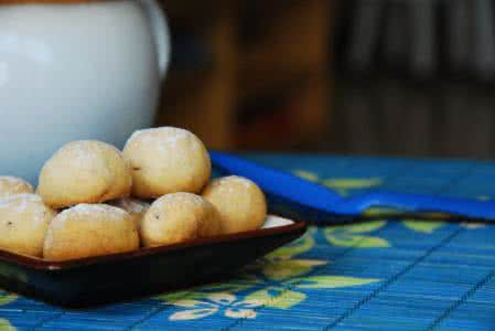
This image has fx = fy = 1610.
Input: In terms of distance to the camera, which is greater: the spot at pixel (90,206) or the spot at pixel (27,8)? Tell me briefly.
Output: The spot at pixel (27,8), by depth.
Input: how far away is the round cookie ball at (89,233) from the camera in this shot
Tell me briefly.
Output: Somewhere near 53.5 centimeters.
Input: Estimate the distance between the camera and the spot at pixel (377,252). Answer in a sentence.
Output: It's 63.6 centimeters away.
